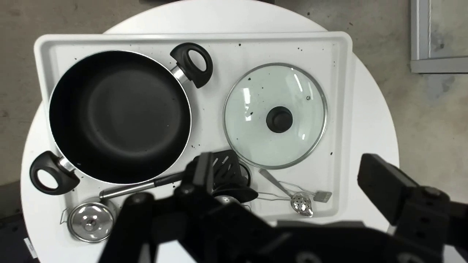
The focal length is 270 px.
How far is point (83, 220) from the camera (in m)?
0.584
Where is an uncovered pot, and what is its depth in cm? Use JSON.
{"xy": [122, 115], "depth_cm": 58.9}
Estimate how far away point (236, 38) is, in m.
0.579
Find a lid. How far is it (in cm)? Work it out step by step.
Pixel: (254, 128)
Edge pixels: (274, 63), (274, 168)
Span in the image = 168 - 63 = 105 px
Real span ≈ 25.5 cm
Distance from the camera = focal length × real span / span in the image = 270 × 25.5 / 105 = 65.6 cm
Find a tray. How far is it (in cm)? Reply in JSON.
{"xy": [344, 110], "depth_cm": 64.8}
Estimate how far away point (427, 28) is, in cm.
141.9
